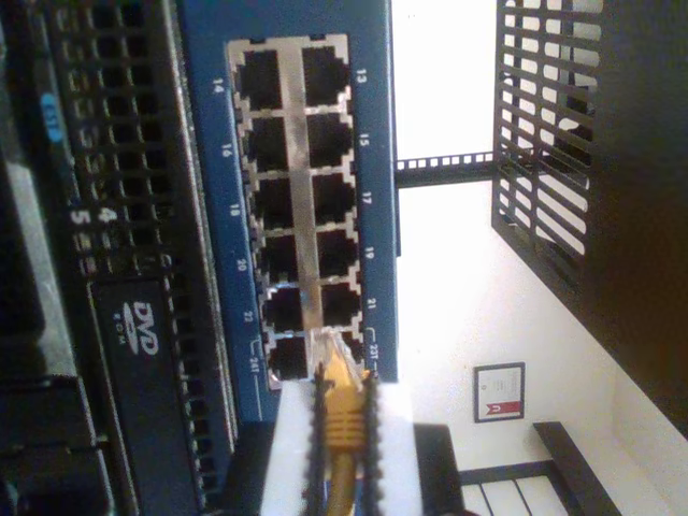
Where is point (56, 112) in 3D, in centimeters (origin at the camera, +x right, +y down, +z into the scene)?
(-5.8, -2.8, 12.9)

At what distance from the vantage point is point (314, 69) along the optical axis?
0.478 ft

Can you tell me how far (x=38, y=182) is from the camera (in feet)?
0.443

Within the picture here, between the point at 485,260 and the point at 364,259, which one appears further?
the point at 485,260

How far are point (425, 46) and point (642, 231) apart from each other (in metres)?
2.204

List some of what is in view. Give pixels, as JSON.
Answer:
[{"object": "yellow cable", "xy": [344, 413]}, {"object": "clear plug", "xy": [331, 350]}]

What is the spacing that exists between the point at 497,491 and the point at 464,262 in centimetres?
111.3

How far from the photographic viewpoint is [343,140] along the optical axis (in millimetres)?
152

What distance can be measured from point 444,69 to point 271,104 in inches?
95.17

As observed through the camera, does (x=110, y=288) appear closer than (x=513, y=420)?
Yes

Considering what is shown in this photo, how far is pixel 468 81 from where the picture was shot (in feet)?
8.075

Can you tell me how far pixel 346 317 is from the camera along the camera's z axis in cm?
16.9

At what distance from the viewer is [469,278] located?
2924 millimetres

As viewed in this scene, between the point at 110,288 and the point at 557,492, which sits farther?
the point at 557,492

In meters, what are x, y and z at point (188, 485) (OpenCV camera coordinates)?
(-0.042, 0.059, 0.169)

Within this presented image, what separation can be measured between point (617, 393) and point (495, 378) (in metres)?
0.596

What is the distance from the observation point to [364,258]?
163 mm

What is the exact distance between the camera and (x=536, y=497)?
310.5 centimetres
